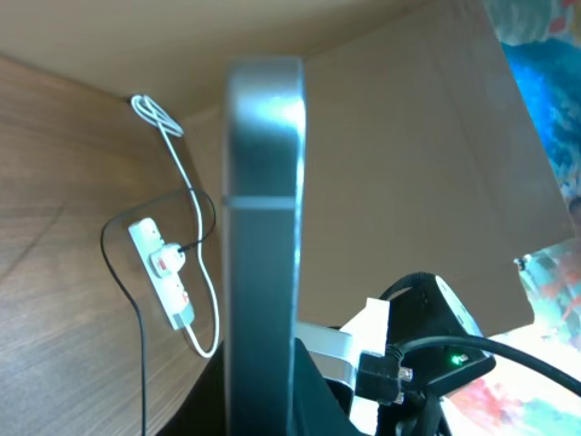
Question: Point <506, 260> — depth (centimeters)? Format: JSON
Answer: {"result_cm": 89}

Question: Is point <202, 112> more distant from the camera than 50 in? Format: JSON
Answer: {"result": false}

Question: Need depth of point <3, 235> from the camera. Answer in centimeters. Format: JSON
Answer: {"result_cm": 42}

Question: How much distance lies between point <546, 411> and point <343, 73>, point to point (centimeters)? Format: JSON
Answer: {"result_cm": 236}

